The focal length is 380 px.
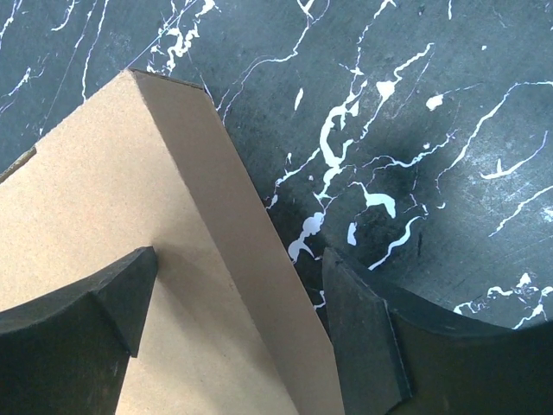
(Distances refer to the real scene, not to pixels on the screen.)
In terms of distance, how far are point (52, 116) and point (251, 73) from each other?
0.14 m

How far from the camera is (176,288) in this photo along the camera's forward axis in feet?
0.47

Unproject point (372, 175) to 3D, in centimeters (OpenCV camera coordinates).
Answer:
(4.4, -1.5, 17.5)

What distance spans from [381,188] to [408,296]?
87 millimetres

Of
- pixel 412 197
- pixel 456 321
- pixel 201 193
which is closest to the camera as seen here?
pixel 456 321

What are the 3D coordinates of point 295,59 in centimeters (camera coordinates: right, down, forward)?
(0.9, -7.0, 17.7)

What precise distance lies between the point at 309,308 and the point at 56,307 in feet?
0.43

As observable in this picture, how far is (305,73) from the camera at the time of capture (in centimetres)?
17.7

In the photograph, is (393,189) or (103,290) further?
(393,189)

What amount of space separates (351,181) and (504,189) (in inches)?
2.46

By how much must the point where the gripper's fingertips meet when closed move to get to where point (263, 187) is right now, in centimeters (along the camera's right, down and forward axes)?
(0.9, -3.0, 4.5)

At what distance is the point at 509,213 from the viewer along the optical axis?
160 mm

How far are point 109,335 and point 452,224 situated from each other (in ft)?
0.47

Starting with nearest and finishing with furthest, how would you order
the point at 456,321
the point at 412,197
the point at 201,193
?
the point at 456,321
the point at 201,193
the point at 412,197

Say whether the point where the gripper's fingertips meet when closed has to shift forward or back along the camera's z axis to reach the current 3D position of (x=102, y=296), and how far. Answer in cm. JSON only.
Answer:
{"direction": "back", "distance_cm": 5.4}

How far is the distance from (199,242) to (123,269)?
0.03 m

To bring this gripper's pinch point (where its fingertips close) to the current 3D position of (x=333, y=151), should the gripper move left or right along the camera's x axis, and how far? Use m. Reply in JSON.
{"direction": "right", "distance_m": 0.042}

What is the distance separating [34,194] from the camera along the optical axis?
0.527ft

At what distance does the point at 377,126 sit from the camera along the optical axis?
0.560 feet

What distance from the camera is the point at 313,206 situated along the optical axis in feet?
0.61

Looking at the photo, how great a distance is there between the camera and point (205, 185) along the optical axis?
0.15m

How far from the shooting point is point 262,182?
0.633 ft

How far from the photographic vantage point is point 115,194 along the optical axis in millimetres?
146

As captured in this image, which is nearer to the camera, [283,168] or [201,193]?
[201,193]

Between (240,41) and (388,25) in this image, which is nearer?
(388,25)

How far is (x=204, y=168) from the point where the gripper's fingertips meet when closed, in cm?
3.9

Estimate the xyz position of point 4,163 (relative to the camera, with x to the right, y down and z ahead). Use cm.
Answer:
(-19.3, -3.1, 25.4)
